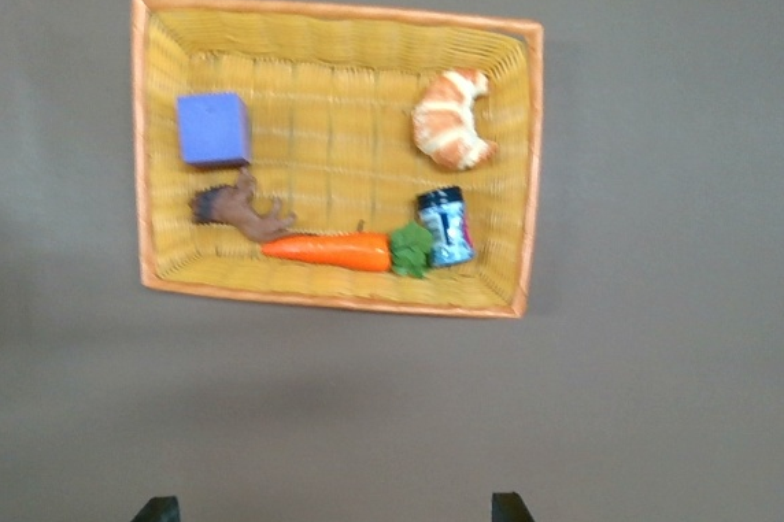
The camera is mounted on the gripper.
Input: Would a finger opening of 30 cm be too small for the yellow basket seen at (x=332, y=77)? True or false?
Output: True
Input: In camera-relative terms, what left/right, up/down and forward/back movement carries the croissant seen at (x=444, y=134) to the position of the yellow basket seen at (x=332, y=77)?
Output: 11.6 cm to the left, 7.5 cm up, 3.7 cm forward
